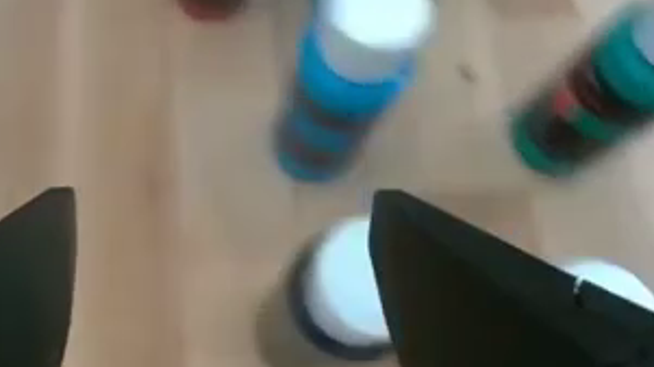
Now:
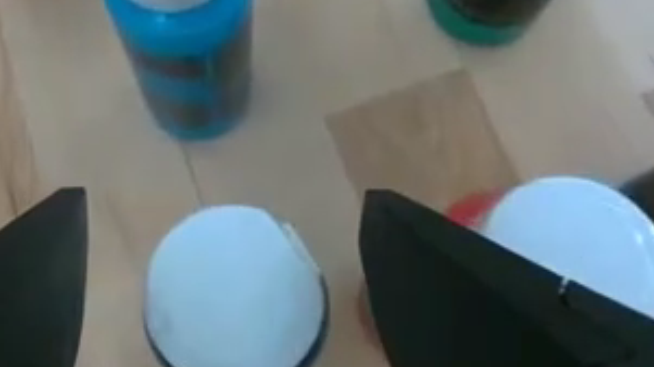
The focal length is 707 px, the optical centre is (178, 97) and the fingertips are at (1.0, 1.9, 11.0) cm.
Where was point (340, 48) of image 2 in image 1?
[431, 142]
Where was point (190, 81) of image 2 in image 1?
[337, 135]
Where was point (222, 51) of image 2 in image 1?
[369, 118]
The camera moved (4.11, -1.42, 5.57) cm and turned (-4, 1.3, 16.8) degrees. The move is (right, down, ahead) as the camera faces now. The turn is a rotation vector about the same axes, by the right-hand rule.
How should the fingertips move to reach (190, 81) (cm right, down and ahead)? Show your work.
Match in image 1: (337, 135)
Lens distortion: small
Without the rotation = (337, 135) rotated by (4, -1.3, -16.8) degrees = (318, 41)
Shift in x = 318 - 190 = 128 px
Pixels from centre = 318 - 178 = 140 px
Depth = (focal length * move right - pixels from centre * move ahead) / shift = (707 * 4.11 - 140 * 5.57) / 128 = (2905.77 - 779.8) / 128 = 2125.97 / 128 = 16.6 cm
Right of the camera = (x - centre x) * depth / focal length = (190 - 178) * 16.6 / 707 = 0.3 cm
Down from the camera = (y - centre y) * depth / focal length = (81 - 97) * 16.6 / 707 = -0.4 cm
From the fingertips = (right, down, depth) - fingertips = (0.3, -0.4, 16.6) - (1.0, 1.9, 11.0) = (-0.7, -2.3, 5.6) cm
Would the fingertips close on that exact spot? no
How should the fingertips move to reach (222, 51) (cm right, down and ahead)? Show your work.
Match in image 1: (369, 118)
Lens distortion: small
Without the rotation = (369, 118) rotated by (4, -1.3, -16.8) degrees = (343, 16)
Shift in x = 343 - 222 = 121 px
Pixels from centre = 343 - 178 = 165 px
Depth = (focal length * move right - pixels from centre * move ahead) / shift = (707 * 4.11 - 165 * 5.57) / 121 = (2905.77 - 919.05) / 121 = 1986.72 / 121 = 16.4 cm
Right of the camera = (x - centre x) * depth / focal length = (222 - 178) * 16.4 / 707 = 1.0 cm
Down from the camera = (y - centre y) * depth / focal length = (51 - 97) * 16.4 / 707 = -1.1 cm
From the fingertips = (right, down, depth) - fingertips = (1.0, -1.1, 16.4) - (1.0, 1.9, 11.0) = (0.0, -3.0, 5.4) cm
Would the fingertips close on that exact spot? no
